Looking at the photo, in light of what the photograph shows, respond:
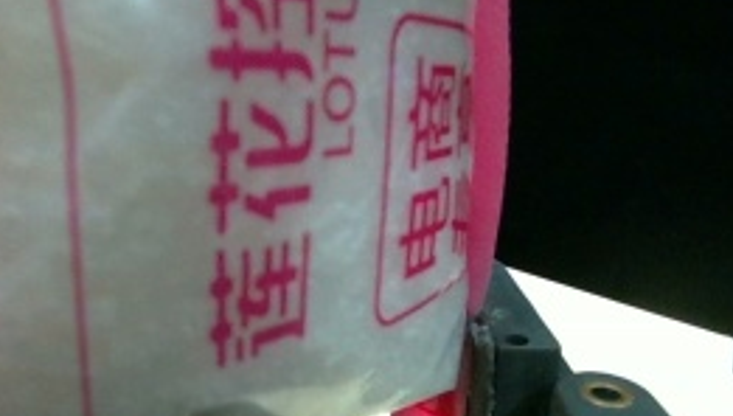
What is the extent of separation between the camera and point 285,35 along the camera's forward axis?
0.06 meters

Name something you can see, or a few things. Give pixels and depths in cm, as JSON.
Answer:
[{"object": "bag", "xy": [108, 200], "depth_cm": 5.0}]

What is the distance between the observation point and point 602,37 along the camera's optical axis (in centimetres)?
40.4

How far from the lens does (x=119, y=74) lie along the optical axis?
0.162 feet

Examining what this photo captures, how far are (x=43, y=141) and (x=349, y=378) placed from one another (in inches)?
1.60

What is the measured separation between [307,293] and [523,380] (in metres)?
0.03

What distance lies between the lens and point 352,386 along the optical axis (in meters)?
0.07

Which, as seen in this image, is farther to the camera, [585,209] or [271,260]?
[585,209]

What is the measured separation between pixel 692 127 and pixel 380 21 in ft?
1.26

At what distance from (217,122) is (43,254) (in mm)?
18

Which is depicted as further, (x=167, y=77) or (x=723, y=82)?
(x=723, y=82)

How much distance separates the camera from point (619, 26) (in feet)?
1.30

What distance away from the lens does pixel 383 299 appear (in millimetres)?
70

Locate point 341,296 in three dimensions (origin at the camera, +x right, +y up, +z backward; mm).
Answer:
(-3, -10, -67)

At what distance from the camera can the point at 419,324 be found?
75mm

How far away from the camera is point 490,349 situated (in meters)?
0.08

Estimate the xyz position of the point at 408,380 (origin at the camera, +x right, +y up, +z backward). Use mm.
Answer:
(5, -22, -76)

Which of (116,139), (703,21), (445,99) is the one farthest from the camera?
(703,21)
